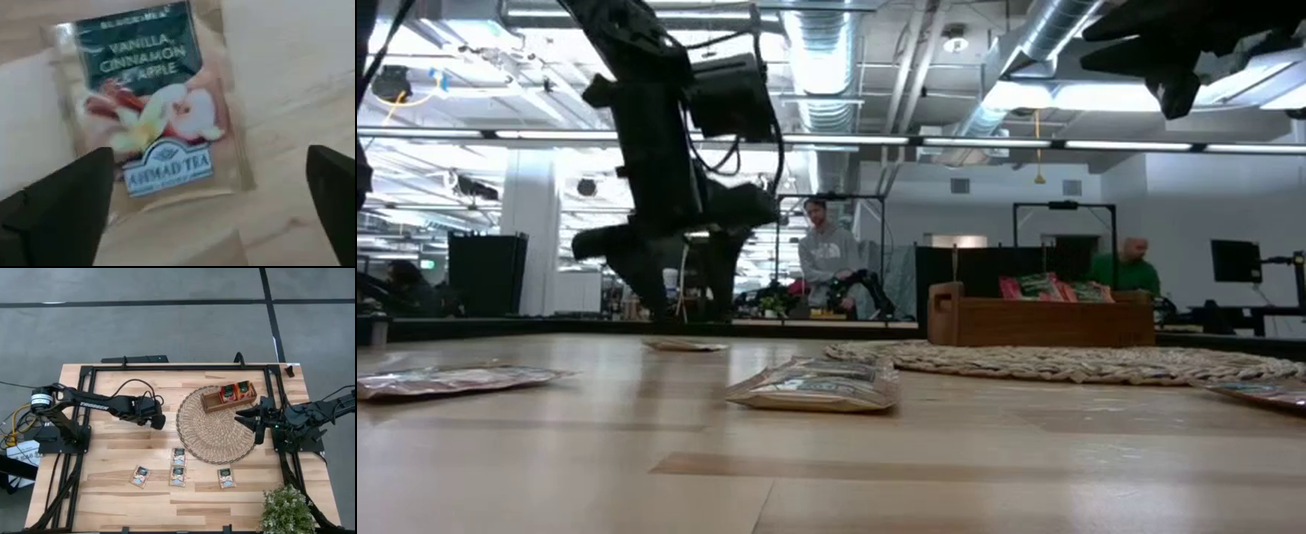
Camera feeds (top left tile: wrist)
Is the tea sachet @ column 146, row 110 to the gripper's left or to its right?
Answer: left
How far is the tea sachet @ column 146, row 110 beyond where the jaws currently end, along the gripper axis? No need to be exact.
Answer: 3 cm
